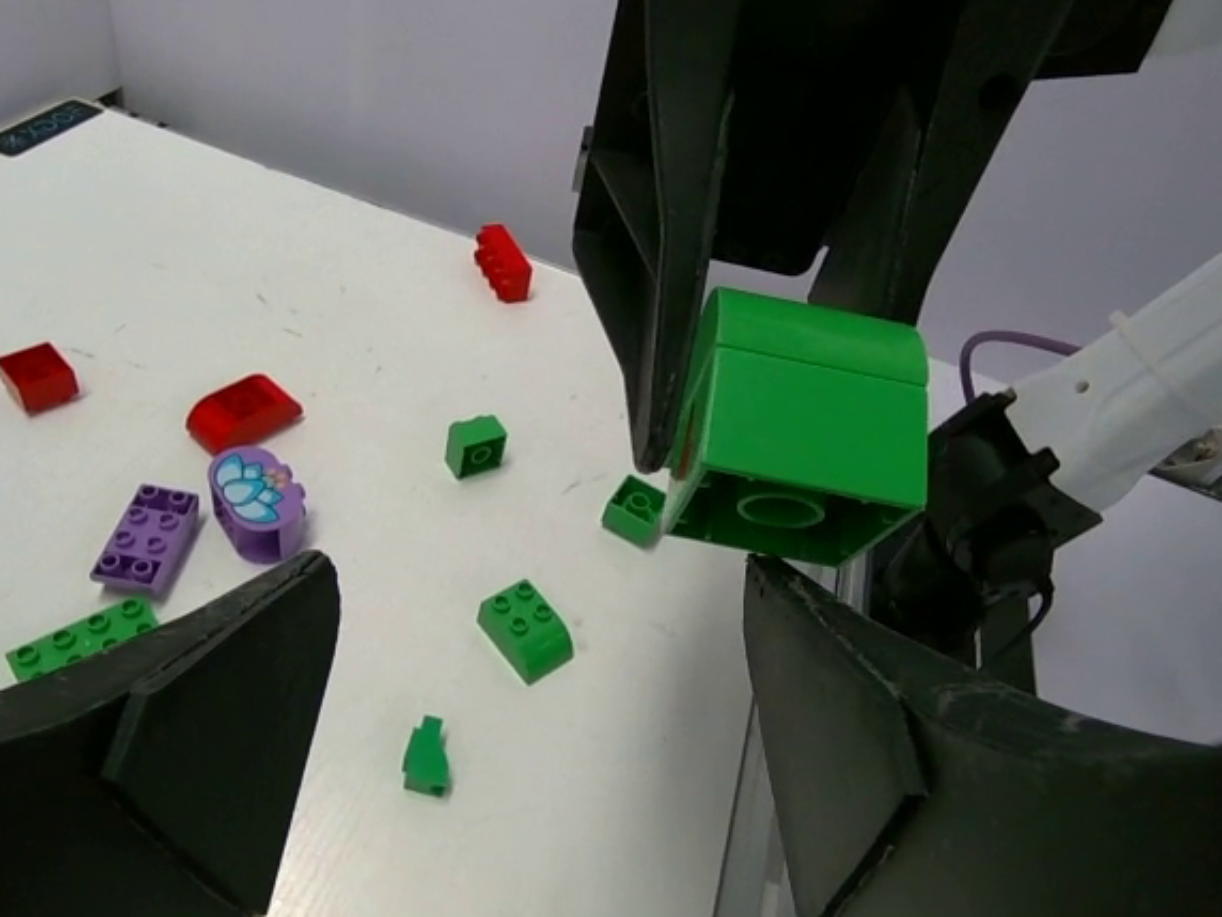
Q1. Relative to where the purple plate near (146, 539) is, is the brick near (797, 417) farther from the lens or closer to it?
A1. closer

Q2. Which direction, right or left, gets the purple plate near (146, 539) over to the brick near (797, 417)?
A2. right

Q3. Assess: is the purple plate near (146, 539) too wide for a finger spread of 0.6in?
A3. Yep.

